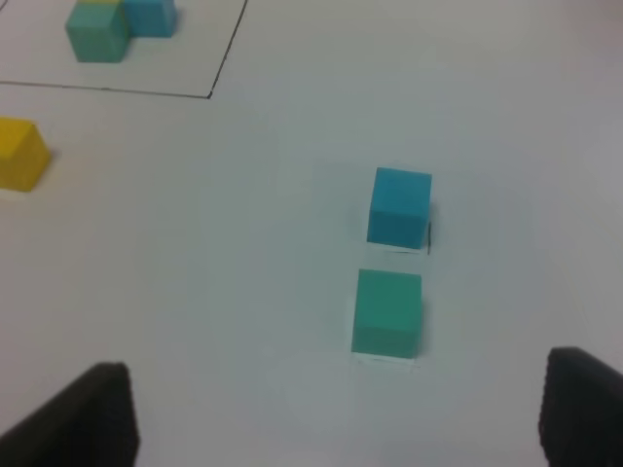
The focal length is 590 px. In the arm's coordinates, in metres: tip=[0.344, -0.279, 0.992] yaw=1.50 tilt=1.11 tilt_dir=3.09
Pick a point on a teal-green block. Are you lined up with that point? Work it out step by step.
Teal-green block: pixel (388, 312)
Going straight down, the gripper lands: below the image
Offset right in the image ≈ 0.043 m
Offset up in the image ≈ 0.143 m
Image right, in the arm's axes = (cos(yaw), sin(yaw)) = (cos(1.50), sin(1.50)) = (0.071, 0.997)
Image up, in the arm's axes = (-sin(yaw), cos(yaw)) = (-0.997, 0.071)
Move = offset right * image right + offset up * image up = 0.043 * (0.071, 0.997) + 0.143 * (-0.997, 0.071) = (-0.140, 0.053) m
New position = tip + move = (0.344, -0.279) + (-0.140, 0.053) = (0.204, -0.226) m
Length of the move = sqrt((-0.140)^2 + 0.053^2) = 0.150 m
Lined up (within 0.02 m)? 0.150 >= 0.02, so no
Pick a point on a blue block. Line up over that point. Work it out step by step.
Blue block: pixel (399, 203)
Going straight down, the gripper lands: below the image
Offset right in the image ≈ 0.059 m
Offset up in the image ≈ 0.230 m
Image right, in the arm's axes = (cos(yaw), sin(yaw)) = (cos(1.50), sin(1.50)) = (0.071, 0.997)
Image up, in the arm's axes = (-sin(yaw), cos(yaw)) = (-0.997, 0.071)
Move = offset right * image right + offset up * image up = 0.059 * (0.071, 0.997) + 0.230 * (-0.997, 0.071) = (-0.225, 0.075) m
New position = tip + move = (0.344, -0.279) + (-0.225, 0.075) = (0.119, -0.204) m
Length of the move = sqrt((-0.225)^2 + 0.075^2) = 0.237 m
Lined up before the move (within 0.02 m)? 0.237 >= 0.02, so no
